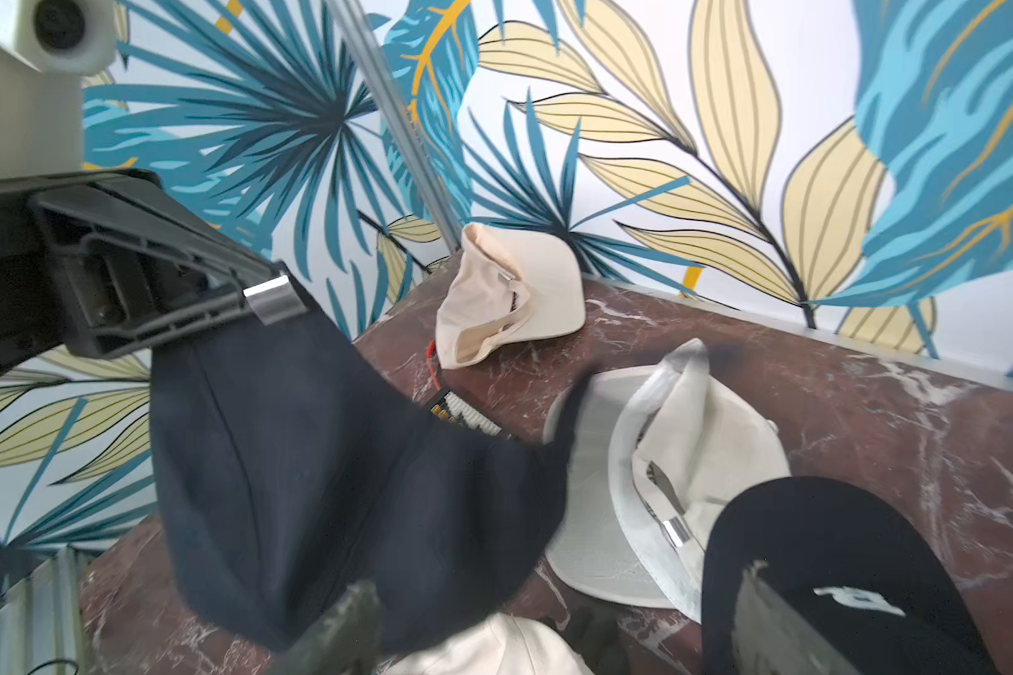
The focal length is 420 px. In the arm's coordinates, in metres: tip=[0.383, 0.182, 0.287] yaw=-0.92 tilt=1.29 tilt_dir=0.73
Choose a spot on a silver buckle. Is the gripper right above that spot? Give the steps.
Silver buckle: pixel (271, 304)
Where the gripper would land: below the picture
Offset right in the picture ≈ -0.127 m
Offset up in the picture ≈ 0.116 m
Picture right, in the arm's axes = (cos(yaw), sin(yaw)) = (cos(-0.92), sin(-0.92)) = (0.606, -0.796)
Picture up, in the arm's axes = (-sin(yaw), cos(yaw)) = (0.796, 0.606)
Move = offset right × picture right + offset up × picture up = -0.127 × (0.606, -0.796) + 0.116 × (0.796, 0.606) = (0.015, 0.171) m
Target = tip + move = (0.383, 0.182) + (0.015, 0.171) = (0.398, 0.353) m
Distance to move = √(0.015² + 0.171²) = 0.172 m
Lined up (within 0.02 m)? 0.172 ≥ 0.02, so no
